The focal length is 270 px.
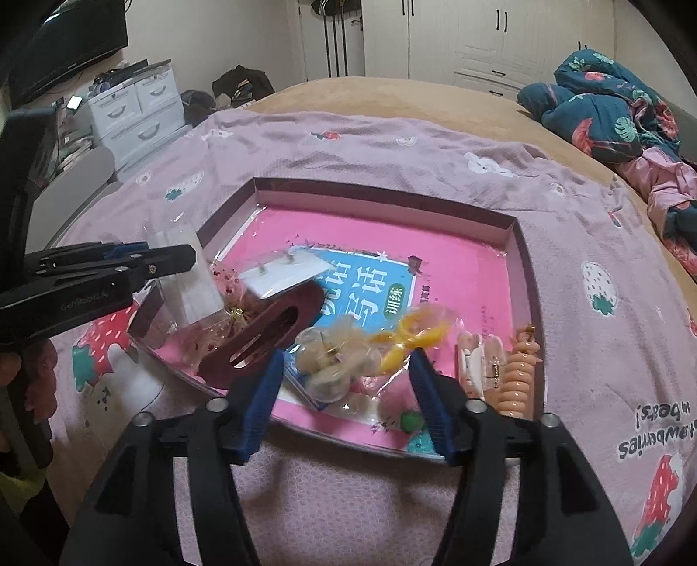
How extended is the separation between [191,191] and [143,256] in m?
0.276

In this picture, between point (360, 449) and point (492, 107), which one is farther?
point (492, 107)

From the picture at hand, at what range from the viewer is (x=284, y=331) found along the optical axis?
0.182m

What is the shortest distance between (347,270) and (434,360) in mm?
106

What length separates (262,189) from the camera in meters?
0.298

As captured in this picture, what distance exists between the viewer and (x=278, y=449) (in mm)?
144

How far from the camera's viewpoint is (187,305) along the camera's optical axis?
0.165 metres

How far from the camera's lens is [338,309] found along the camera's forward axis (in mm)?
212

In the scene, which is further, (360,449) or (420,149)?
(420,149)

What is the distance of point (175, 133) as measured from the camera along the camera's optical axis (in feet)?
3.506

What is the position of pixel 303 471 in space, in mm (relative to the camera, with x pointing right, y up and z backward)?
(-27, -116, -135)

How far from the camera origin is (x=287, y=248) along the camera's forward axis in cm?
26.0

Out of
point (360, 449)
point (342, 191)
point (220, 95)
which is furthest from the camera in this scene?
point (220, 95)

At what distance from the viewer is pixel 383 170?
330mm

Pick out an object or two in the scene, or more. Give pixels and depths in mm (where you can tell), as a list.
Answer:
- white earring card (283, 274): 188 mm
- orange spiral tie (521, 371)
- clear plastic bag (187, 283)
- pearl hair clip (336, 360): 136 mm
- shallow box tray (384, 191): 264 mm
- dark red clip (266, 336): 174 mm

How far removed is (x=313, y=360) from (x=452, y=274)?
0.156 meters

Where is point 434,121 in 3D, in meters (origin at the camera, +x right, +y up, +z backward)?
(0.215, 0.404, -0.559)

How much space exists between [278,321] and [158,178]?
0.435 meters
